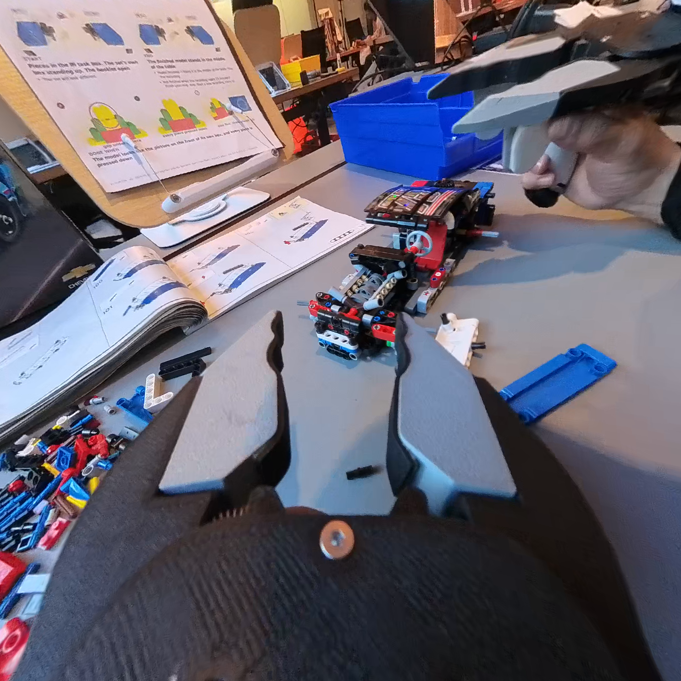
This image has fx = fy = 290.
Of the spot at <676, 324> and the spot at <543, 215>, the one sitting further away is the spot at <543, 215>.
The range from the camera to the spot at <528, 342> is 8 inches.
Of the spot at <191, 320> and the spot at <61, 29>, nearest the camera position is the spot at <191, 320>.
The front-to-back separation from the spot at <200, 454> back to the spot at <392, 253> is 7 inches.
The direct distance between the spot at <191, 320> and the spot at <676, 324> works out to 16 inches.
